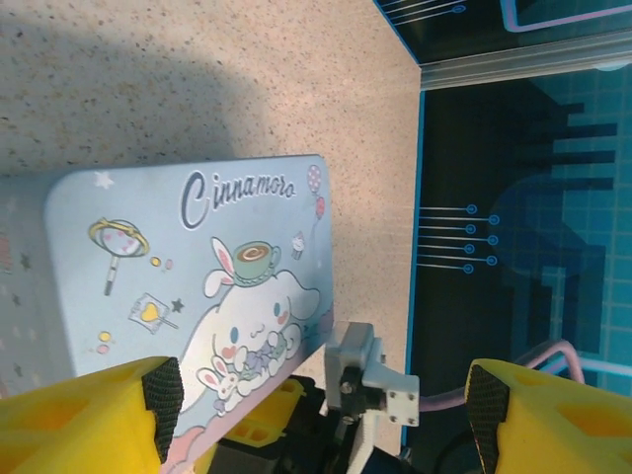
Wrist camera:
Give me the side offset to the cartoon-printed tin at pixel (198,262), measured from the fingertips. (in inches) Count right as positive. -2.1
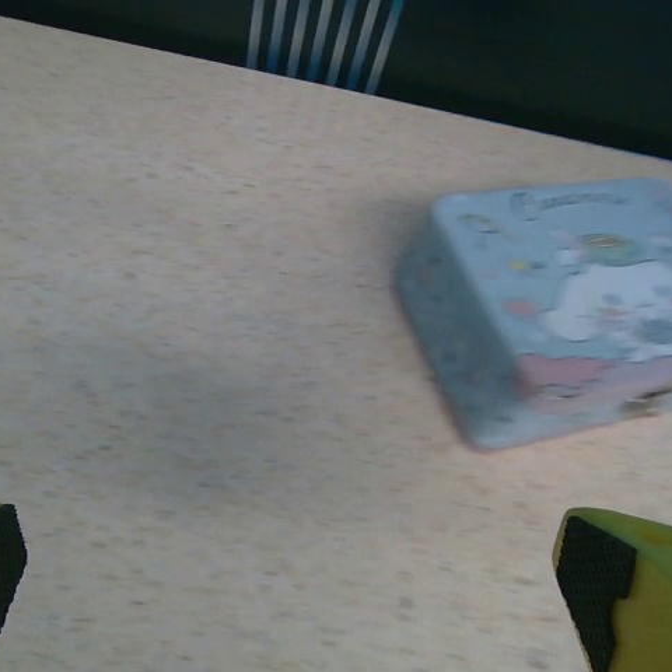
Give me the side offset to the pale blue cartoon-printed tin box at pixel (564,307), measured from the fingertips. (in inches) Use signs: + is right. 5.4
